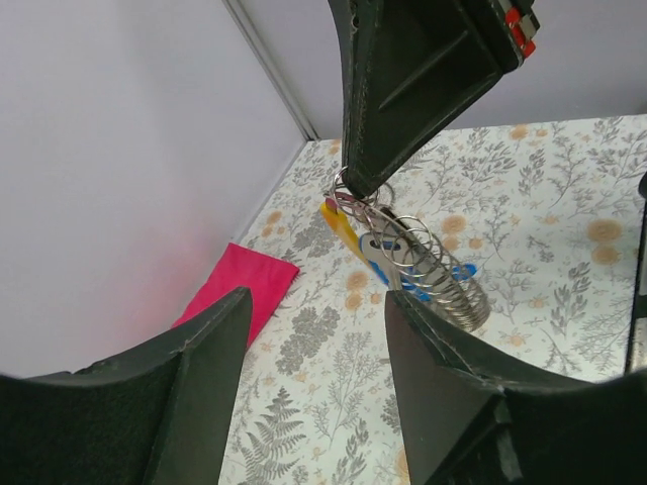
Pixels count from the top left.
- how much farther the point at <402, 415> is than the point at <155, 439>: 2.1 in
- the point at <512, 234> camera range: 22.7 in
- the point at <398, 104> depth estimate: 6.5 in
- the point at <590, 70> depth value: 25.3 in
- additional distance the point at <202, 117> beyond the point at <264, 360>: 6.7 in
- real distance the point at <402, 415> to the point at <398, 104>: 4.8 in
